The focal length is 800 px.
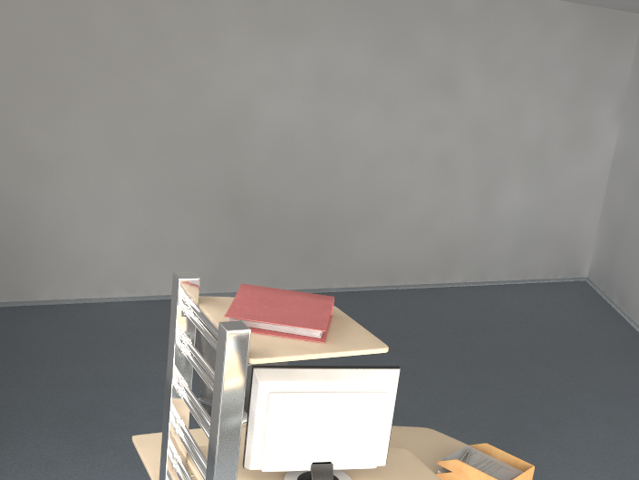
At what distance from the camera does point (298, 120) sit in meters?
7.19

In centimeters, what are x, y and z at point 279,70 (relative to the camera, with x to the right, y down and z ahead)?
(-34, -146, 699)

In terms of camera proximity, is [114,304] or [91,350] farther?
[114,304]

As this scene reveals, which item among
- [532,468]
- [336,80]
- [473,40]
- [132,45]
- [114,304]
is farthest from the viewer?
[473,40]

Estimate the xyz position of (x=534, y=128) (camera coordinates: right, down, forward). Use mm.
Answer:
(2245, -1164, 8393)

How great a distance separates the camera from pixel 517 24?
26.1 feet

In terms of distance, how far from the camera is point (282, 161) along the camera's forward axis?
723 centimetres

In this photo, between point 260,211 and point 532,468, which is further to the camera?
point 260,211

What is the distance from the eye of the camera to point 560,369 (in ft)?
21.3

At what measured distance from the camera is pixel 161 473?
2873mm

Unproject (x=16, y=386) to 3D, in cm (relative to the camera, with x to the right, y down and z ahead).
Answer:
(-194, 94, 516)

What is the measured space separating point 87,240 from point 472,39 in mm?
4055

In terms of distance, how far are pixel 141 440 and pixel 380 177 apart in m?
4.87

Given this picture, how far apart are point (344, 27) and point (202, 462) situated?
209 inches

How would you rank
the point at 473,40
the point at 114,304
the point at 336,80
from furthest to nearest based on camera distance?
the point at 473,40 > the point at 336,80 > the point at 114,304

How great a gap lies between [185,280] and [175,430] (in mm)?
549

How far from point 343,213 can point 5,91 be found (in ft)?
10.3

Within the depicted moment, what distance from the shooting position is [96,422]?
4.83 metres

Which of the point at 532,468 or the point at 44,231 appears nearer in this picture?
the point at 532,468

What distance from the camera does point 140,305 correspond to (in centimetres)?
686

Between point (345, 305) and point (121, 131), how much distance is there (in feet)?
8.35

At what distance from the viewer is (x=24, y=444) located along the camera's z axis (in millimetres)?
4502

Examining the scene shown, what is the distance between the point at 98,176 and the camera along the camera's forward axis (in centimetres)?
655
